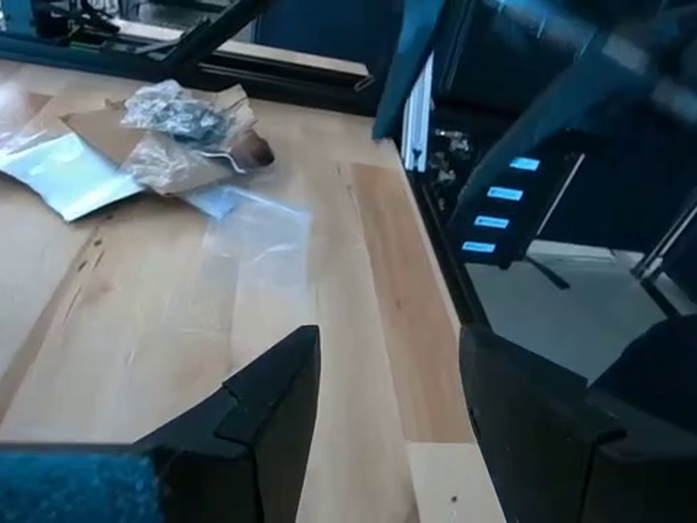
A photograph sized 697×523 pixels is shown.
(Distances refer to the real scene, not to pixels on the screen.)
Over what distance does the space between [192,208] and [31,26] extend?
28.1cm

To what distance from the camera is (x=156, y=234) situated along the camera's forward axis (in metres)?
0.30

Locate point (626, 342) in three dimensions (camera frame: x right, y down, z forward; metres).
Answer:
(0.934, 0.271, 1.574)

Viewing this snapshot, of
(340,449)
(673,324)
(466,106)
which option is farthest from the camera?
(673,324)

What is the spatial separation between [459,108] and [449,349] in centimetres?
36.5

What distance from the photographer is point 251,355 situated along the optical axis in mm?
246

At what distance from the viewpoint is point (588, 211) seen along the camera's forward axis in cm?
181.2

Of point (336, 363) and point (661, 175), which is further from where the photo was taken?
point (661, 175)

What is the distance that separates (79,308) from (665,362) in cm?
70.5

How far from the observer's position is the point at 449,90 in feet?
1.85

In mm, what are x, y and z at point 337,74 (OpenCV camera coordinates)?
(-13, -215, 544)

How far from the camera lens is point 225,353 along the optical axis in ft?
0.80

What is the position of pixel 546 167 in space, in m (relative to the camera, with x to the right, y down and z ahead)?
(0.240, -0.113, 0.570)

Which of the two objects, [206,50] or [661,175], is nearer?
[206,50]

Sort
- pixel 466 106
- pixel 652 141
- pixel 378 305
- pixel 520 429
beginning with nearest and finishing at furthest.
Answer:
pixel 520 429 < pixel 378 305 < pixel 466 106 < pixel 652 141

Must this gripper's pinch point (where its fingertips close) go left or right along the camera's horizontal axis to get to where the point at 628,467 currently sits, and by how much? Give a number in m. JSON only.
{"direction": "right", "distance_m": 0.021}

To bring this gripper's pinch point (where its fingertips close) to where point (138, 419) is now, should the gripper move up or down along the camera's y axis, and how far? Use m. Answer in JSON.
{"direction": "down", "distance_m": 0.050}

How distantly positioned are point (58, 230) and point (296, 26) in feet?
3.44

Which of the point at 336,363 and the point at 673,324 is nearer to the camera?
the point at 336,363

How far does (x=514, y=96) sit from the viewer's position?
585 mm

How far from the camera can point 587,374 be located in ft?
4.65

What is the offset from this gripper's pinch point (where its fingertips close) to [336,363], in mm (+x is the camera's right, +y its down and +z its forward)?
(-16, 35, 144)

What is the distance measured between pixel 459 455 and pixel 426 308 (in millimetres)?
99

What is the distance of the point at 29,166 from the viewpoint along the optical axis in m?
0.31

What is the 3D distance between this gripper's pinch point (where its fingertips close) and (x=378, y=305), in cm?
18.7

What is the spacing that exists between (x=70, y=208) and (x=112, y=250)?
0.148 feet

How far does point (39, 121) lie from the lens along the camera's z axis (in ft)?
1.23
